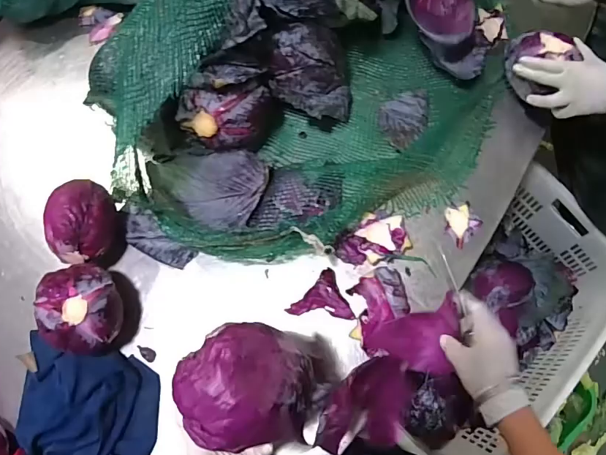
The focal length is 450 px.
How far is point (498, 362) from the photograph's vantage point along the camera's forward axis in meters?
0.427

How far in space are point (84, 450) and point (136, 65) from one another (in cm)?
49.5

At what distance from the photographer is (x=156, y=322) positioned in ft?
1.843

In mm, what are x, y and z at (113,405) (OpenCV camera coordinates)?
(-244, 229, 513)

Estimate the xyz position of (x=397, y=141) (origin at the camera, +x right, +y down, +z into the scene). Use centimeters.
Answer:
(13.4, -12.2, 61.7)

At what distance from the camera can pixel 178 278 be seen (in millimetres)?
582

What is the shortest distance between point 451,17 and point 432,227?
336 mm

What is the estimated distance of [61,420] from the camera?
19.48 inches

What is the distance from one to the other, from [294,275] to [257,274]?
0.048m

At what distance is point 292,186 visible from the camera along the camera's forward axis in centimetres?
58.2

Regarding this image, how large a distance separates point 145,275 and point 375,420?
1.176ft

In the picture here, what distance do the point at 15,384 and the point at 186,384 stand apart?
0.384 meters

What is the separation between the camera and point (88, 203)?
521 millimetres

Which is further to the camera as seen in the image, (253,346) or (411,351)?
(411,351)

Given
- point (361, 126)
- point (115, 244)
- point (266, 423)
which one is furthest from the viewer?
point (361, 126)

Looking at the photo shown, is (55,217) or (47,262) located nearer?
(55,217)

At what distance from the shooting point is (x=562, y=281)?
0.825m

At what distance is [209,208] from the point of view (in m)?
0.601

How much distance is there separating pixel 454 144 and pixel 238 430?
0.481 meters

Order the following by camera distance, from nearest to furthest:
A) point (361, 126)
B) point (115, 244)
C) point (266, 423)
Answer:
point (266, 423) → point (115, 244) → point (361, 126)

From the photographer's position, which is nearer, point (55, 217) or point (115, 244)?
point (55, 217)

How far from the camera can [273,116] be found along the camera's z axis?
63.1cm

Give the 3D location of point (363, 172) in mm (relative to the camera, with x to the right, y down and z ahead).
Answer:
(78, -71, 571)
